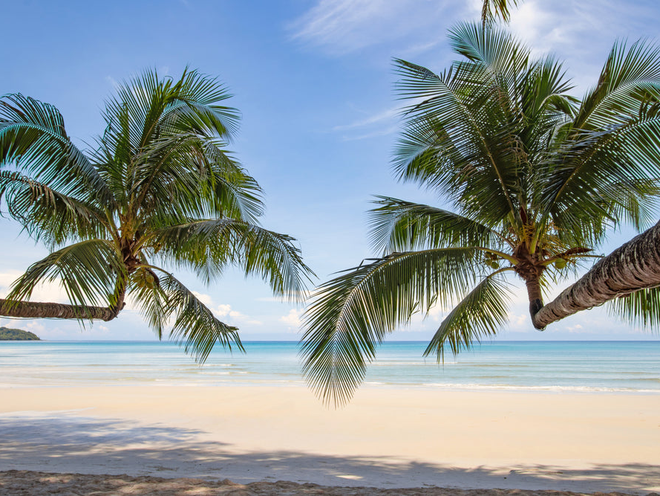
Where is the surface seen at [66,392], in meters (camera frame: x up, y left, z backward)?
(-4.32, 7.91, -14.64)

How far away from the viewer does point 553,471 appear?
5905 mm

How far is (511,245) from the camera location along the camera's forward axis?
5.13m

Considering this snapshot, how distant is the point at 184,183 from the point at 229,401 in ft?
27.6

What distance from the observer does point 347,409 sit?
1138 cm

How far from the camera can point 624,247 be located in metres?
2.86

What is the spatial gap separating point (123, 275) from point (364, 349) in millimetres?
2855

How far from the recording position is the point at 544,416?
10.8m

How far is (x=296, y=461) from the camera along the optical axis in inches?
249

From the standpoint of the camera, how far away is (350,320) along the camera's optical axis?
4.52 meters

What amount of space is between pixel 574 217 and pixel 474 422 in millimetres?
6229

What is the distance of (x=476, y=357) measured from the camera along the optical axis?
34.6 meters

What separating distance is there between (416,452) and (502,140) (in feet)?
14.9

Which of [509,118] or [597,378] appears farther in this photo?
[597,378]

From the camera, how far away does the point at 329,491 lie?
14.7 ft

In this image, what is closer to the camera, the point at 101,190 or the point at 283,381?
the point at 101,190

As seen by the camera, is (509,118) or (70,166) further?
(70,166)

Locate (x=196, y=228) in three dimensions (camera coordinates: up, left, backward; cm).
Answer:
(24, 167, -610)

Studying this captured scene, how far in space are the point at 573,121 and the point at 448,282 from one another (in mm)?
2304

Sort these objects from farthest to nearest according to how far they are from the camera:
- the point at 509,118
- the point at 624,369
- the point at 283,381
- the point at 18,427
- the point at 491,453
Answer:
the point at 624,369 → the point at 283,381 → the point at 18,427 → the point at 491,453 → the point at 509,118

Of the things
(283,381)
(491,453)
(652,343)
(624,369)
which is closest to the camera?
(491,453)

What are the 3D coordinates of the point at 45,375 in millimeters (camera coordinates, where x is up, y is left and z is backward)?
(-5662, 12679, -21746)

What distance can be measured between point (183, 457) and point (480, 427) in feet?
18.5
